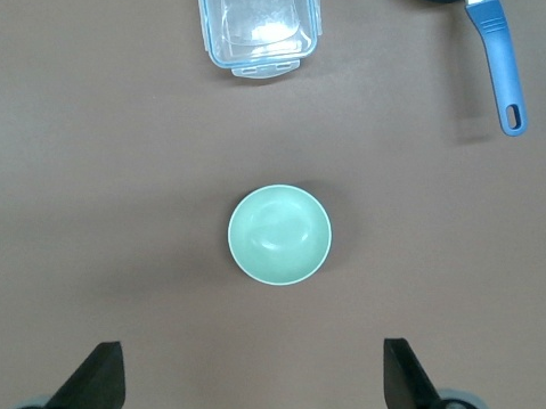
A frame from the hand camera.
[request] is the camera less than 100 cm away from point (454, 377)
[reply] Yes.
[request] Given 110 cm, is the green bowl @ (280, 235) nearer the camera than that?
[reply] Yes.
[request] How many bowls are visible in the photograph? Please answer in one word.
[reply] One
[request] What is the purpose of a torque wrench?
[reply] A torque wrench is used to tighten a fastener to a specified torque.
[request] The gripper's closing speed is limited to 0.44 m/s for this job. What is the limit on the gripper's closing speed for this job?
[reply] 0.44 m/s
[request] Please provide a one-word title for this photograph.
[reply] Tabletop
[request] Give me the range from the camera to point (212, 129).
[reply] 60.1 cm.
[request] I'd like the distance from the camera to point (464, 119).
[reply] 58.5 cm.
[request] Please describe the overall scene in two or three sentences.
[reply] A small mint-green bowl rests near the centre of a plain greyish-brown surface. A clear container with light blue edging is partly visible at the top, and a blue handle with a hole in its end extends in from the upper right. Two dark gripper fingers appear at the bottom of the view.
